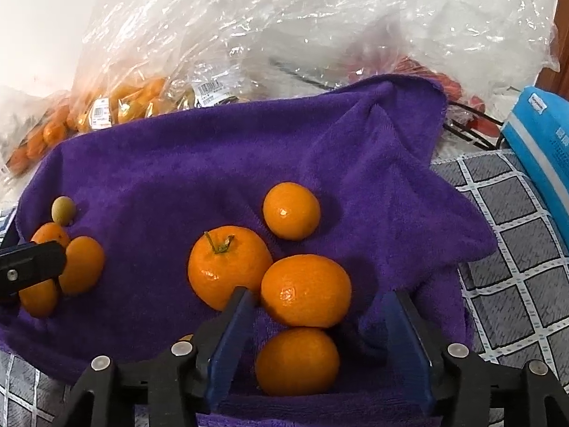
The distance from the stemmed orange near (x=228, y=264) to the round orange tangerine near (x=306, y=290) is 0.037 metres.
The breadth of the round orange tangerine near (x=306, y=290) is about 0.038 metres.
